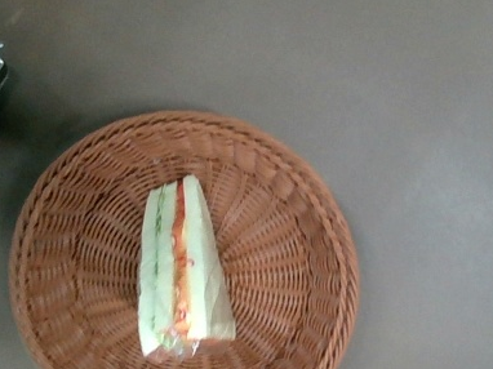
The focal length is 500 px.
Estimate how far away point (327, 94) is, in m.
0.444
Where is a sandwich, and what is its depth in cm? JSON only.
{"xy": [182, 270], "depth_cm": 37.0}
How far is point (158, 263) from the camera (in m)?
0.377
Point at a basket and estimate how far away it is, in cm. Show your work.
Location: (298, 355)
Endpoints: (9, 279), (358, 279)
Span in the image = 358 − 9 = 349 px
Physical span ≈ 29.1 cm
Distance from the camera = focal length × physical span / span in the image = 500 × 29.1 / 349 = 41.7 cm
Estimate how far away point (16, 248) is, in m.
0.407
